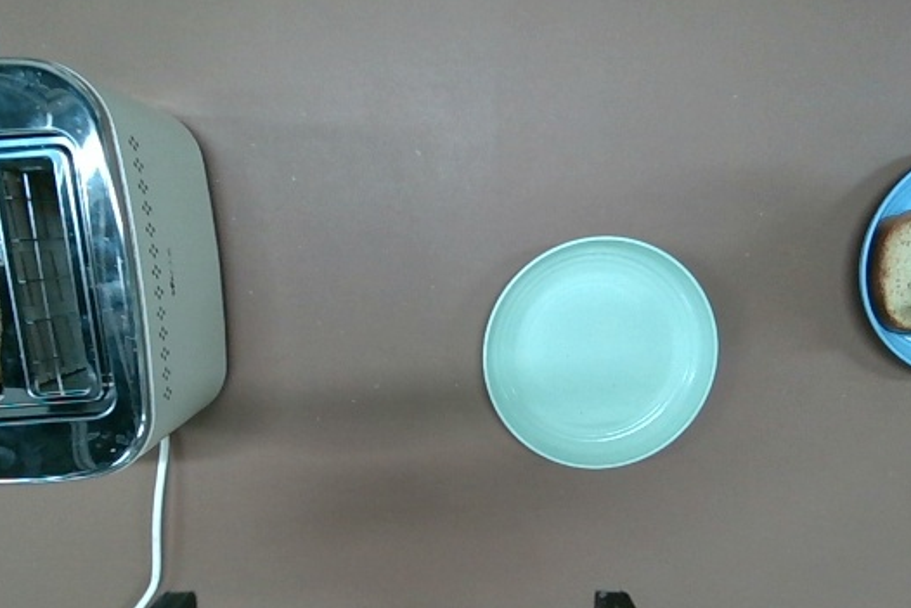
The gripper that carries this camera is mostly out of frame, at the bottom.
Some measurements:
Estimate the sideways and vertical offset of the toaster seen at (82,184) from the gripper's line of sight.
[a] right: 195 mm; up: 138 mm
[b] left: 195 mm; down: 138 mm
[c] right: 195 mm; down: 138 mm
[d] left: 195 mm; up: 138 mm
[d]
Compute the left/right, up/down and forward/back components of the move to the green plate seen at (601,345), in the hand frame.
[a] left: 149 mm; down: 31 mm; forward: 420 mm
[b] right: 149 mm; down: 31 mm; forward: 420 mm
[c] right: 149 mm; up: 31 mm; forward: 420 mm
[d] left: 149 mm; up: 31 mm; forward: 420 mm
[c]
Please estimate how far the toaster lies ahead of the gripper tips along its pointing axis.
[a] 104 mm
[b] 229 mm
[b]
